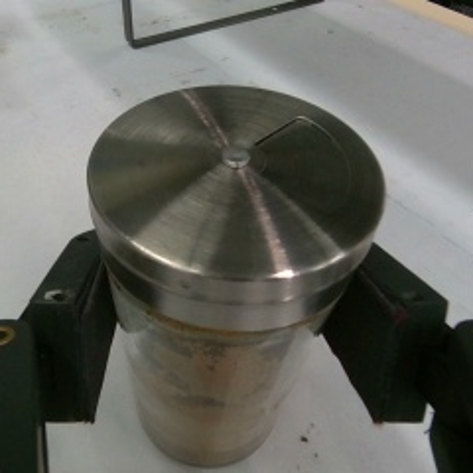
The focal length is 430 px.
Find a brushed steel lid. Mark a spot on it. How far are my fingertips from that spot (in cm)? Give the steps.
Where the fingertips would meet: at (210, 268), depth ≈ 11.2 cm
Brushed steel lid: at (237, 178), depth ≈ 5.9 cm
Forward = object depth - fingertip depth = 5.9 - 11.2 = -5.3 cm
Right of the fingertips ≈ -0.1 cm
Down from the fingertips ≈ -1.6 cm
Straight-line distance = sqrt(forward^2 + right^2 + down^2) = sqrt((-5.3)^2 + (-0.1)^2 + (-1.6)^2) = 5.5 cm
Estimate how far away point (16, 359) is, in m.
0.063
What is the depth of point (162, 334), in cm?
6.2
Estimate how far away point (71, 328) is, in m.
0.070
